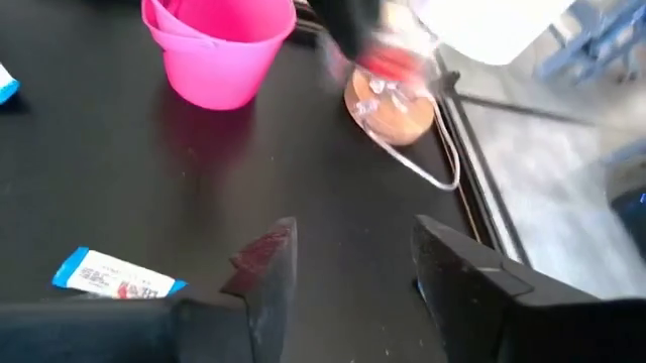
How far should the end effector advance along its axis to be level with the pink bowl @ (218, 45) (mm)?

224 mm in the pointing direction.

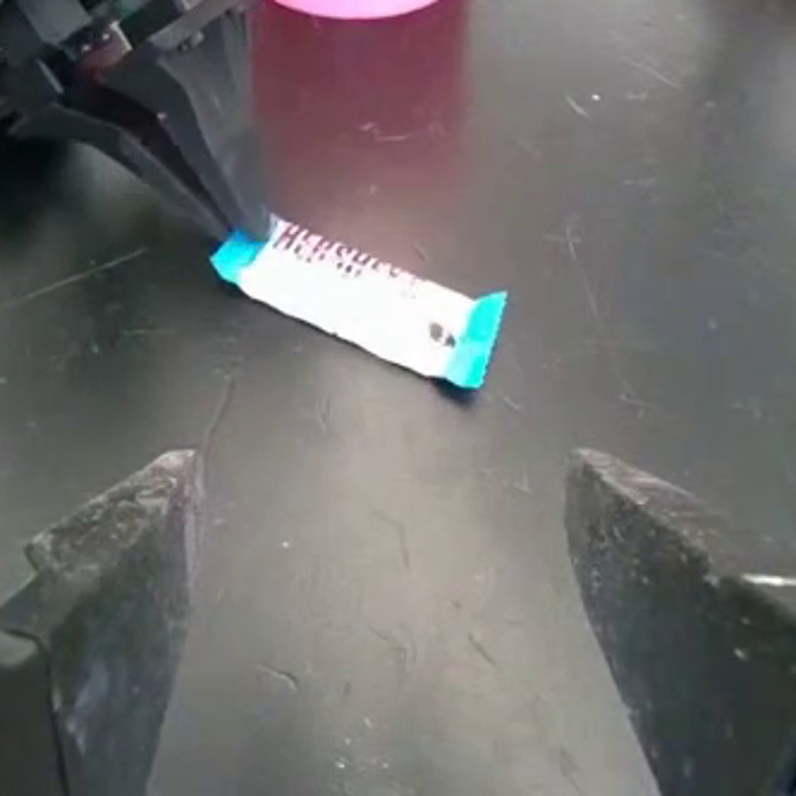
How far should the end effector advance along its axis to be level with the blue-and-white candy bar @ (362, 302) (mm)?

149 mm in the pointing direction.

